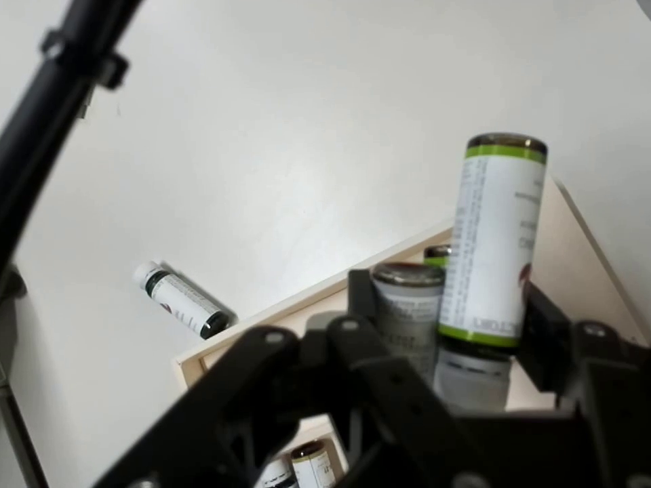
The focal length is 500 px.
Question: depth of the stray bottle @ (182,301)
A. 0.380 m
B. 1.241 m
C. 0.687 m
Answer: A.

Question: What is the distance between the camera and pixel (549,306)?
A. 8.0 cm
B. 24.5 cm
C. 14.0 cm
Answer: C.

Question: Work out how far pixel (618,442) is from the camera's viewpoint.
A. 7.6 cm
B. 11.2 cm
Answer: A.

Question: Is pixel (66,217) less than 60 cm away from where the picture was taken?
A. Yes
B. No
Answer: A.

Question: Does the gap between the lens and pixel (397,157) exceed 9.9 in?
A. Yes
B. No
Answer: A.

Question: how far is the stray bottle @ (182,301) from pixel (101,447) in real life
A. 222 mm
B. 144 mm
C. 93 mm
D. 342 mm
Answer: B.

